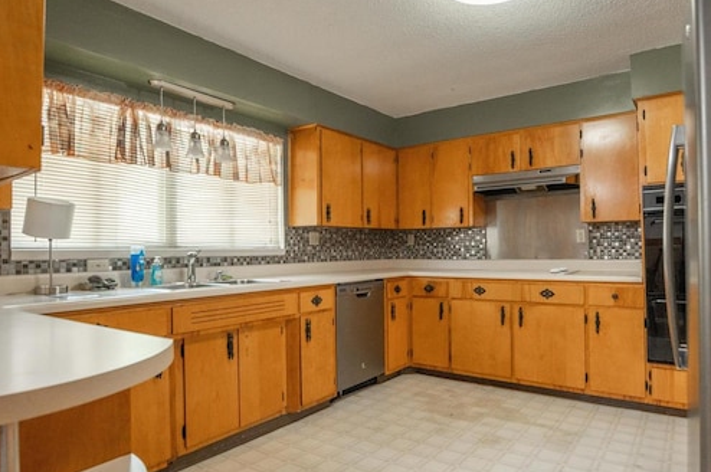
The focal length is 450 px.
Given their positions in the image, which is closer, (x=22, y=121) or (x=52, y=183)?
(x=22, y=121)

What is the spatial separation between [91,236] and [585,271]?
141 inches

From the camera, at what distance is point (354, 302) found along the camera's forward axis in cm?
353

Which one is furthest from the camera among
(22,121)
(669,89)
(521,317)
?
(521,317)

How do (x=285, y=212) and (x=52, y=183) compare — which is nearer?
(x=52, y=183)

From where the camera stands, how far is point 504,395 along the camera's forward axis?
3393mm

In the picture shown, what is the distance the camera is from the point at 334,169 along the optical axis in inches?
155

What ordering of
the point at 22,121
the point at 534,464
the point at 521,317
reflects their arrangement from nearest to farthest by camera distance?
the point at 22,121 < the point at 534,464 < the point at 521,317

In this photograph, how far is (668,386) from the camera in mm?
2842

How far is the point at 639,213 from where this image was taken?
3.16 m

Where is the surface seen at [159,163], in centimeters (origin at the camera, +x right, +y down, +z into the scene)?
(-125, -47, 302)

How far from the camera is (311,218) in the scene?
379 centimetres

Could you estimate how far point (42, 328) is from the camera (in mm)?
1099

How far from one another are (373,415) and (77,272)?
2012mm

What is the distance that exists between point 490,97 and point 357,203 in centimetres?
152

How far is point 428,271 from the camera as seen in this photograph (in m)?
4.48

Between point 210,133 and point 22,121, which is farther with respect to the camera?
point 210,133

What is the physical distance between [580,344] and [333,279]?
188 cm

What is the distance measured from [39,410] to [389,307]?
3326 millimetres

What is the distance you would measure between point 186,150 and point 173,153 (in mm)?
83

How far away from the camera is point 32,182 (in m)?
2.56

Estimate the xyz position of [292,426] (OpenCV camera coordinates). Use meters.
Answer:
(-0.40, 1.25, 2.99)

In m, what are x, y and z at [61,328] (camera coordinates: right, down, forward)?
(-0.67, 0.21, 1.10)
